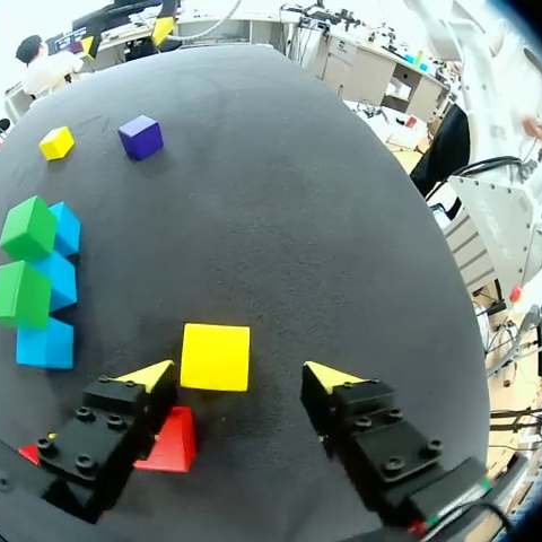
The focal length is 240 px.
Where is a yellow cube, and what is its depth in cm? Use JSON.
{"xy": [216, 350], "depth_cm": 10.7}
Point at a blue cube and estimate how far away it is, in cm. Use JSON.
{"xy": [67, 223], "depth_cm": 14.1}
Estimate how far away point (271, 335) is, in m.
0.137
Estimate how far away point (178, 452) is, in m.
0.085
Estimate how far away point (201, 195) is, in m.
0.177
